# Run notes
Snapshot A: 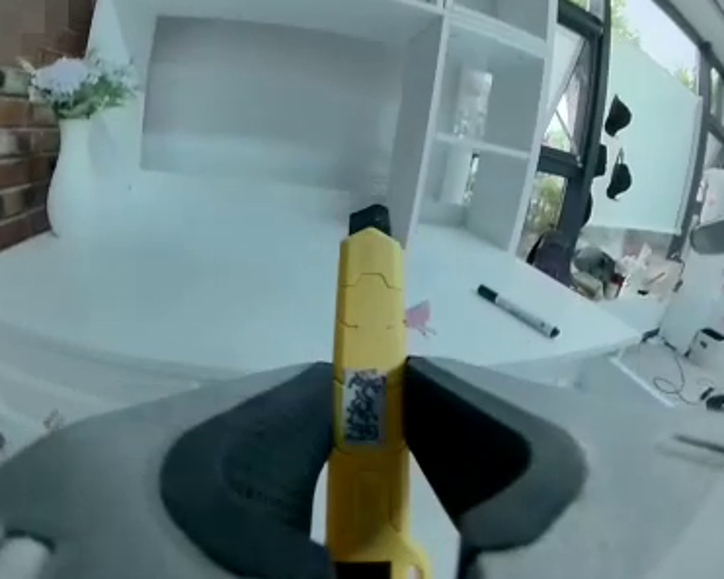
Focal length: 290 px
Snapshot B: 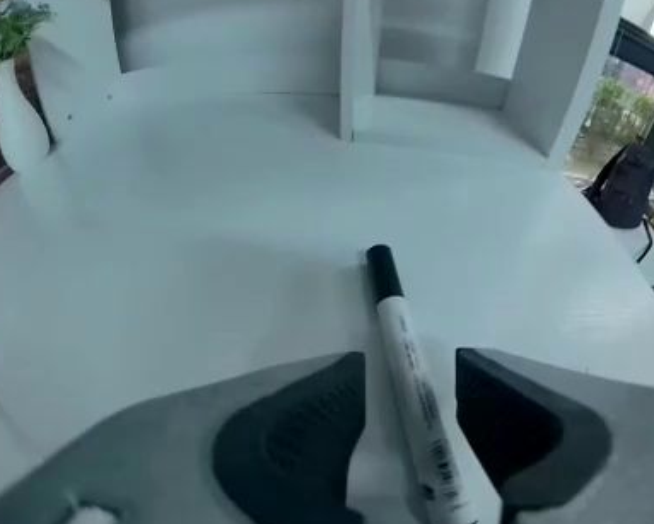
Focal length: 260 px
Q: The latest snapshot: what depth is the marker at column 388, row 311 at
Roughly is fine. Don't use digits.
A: thirteen centimetres
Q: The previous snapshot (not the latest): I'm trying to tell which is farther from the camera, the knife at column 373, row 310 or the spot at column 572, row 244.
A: the spot at column 572, row 244
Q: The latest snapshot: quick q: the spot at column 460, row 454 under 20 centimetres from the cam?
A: yes
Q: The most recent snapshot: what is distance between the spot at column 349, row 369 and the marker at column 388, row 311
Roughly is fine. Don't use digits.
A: four centimetres
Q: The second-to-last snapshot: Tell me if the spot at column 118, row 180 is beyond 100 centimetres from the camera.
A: no
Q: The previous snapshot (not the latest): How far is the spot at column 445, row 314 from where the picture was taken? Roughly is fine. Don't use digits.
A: thirty-nine centimetres
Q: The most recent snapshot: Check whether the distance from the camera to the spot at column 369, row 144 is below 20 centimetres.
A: no
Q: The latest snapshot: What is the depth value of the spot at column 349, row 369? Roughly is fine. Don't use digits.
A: ten centimetres
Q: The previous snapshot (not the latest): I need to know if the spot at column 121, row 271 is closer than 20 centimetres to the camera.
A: no
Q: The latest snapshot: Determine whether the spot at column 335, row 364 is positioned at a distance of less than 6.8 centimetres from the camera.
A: no
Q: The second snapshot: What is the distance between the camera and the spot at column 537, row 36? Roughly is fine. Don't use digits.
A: twenty-one centimetres
